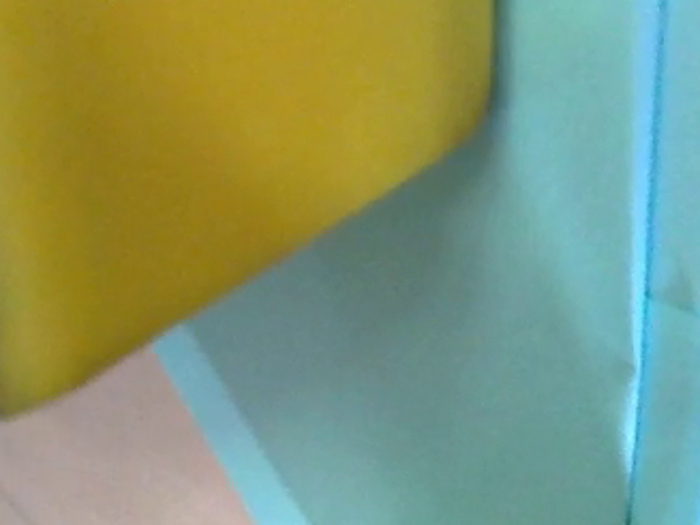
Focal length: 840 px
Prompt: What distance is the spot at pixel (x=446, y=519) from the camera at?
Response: It's 8.1 centimetres away.

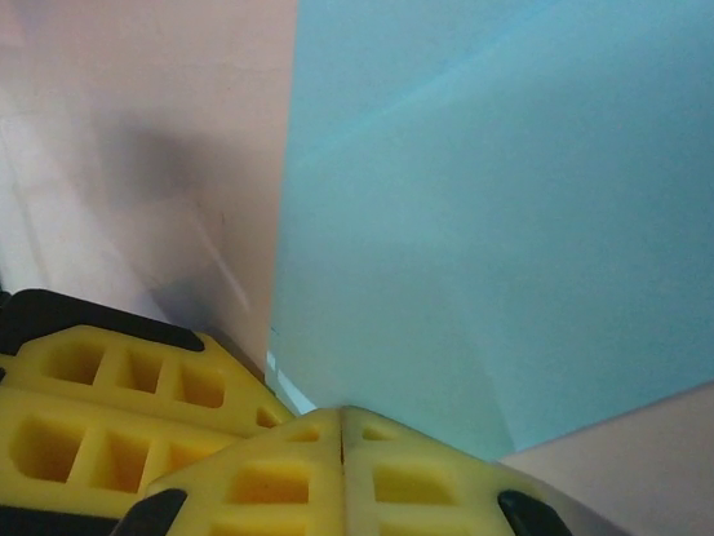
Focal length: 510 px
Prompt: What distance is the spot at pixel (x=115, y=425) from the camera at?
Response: It's 8.7 centimetres away.

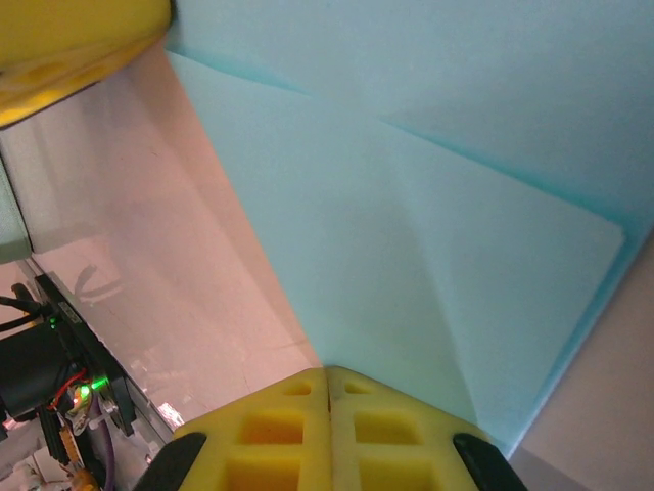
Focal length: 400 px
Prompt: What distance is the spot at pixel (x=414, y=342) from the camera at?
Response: It's 7.1 centimetres away.

